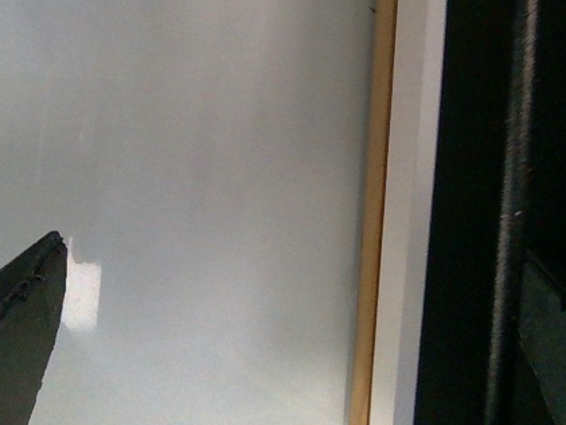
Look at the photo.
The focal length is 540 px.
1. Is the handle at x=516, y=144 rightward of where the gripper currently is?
yep
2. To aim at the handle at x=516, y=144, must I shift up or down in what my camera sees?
up
